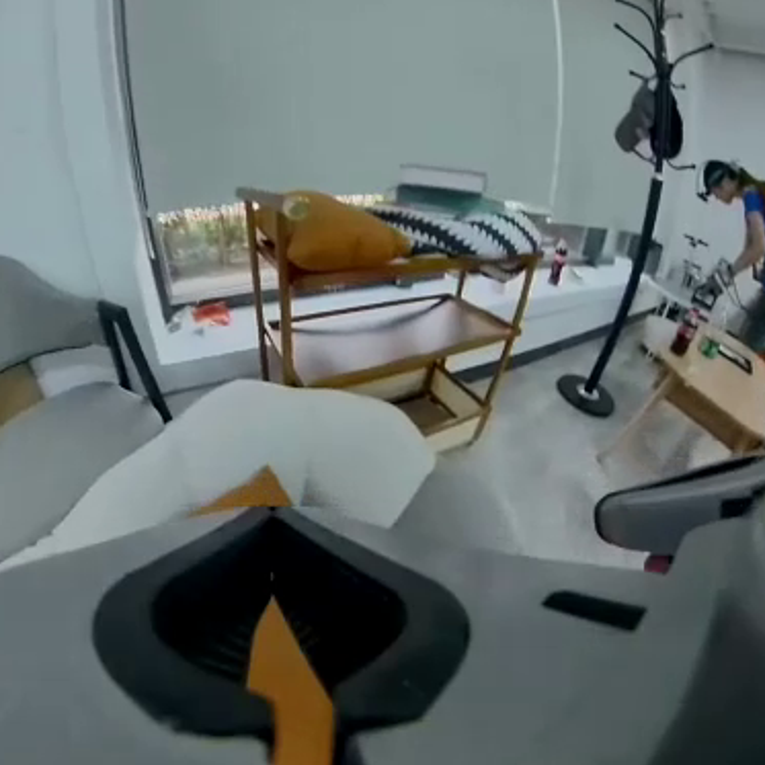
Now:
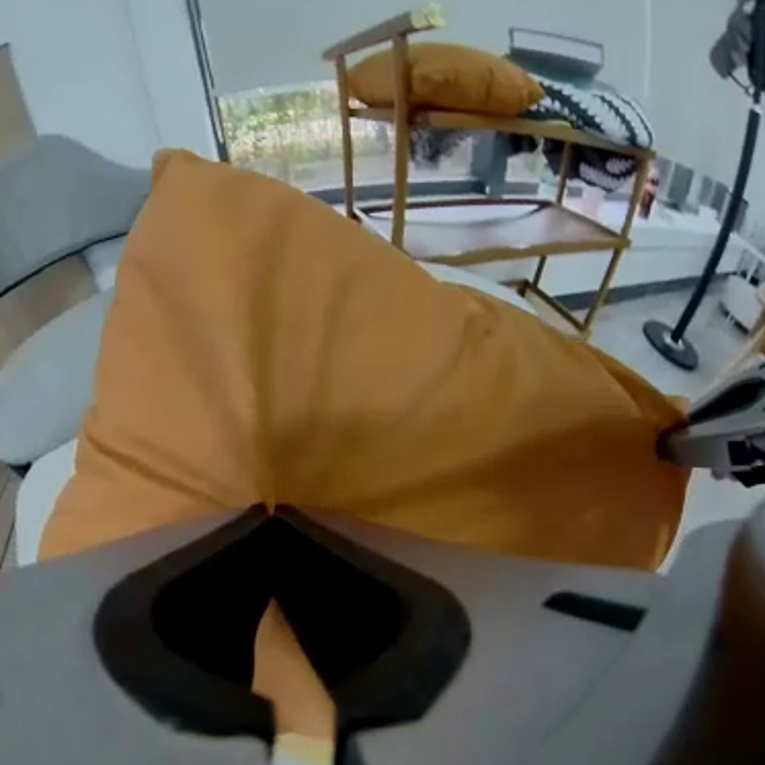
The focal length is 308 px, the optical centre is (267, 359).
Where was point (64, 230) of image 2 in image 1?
[10, 344]
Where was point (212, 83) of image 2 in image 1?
[145, 204]
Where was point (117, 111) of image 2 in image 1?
[56, 239]
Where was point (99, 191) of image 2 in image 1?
[41, 312]
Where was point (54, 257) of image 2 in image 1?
[2, 367]
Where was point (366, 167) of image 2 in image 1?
hidden
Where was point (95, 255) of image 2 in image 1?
[39, 363]
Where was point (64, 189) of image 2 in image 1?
[10, 308]
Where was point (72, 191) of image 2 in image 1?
[17, 310]
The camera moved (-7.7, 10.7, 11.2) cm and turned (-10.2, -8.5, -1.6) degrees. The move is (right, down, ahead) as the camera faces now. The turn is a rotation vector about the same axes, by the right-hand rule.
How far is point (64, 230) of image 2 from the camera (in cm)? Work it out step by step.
Match in image 1: (10, 344)
Lens distortion: too large to triangulate
Depth ~ 55.2 cm
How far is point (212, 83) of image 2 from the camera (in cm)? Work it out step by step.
Match in image 1: (145, 204)
Lens distortion: too large to triangulate
Depth ~ 60.6 cm
